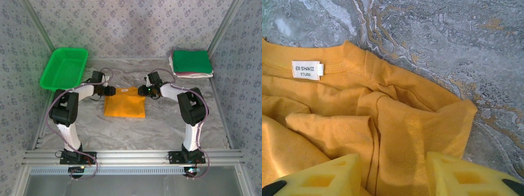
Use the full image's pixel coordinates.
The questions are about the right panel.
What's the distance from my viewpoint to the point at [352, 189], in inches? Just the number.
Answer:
3.1
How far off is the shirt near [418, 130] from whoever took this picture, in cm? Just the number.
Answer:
9.1
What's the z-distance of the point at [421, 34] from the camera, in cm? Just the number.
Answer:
11.6
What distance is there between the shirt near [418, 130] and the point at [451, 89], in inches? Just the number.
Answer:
1.4
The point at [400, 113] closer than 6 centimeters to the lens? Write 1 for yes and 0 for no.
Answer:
0
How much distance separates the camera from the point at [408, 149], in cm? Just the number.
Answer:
9.5
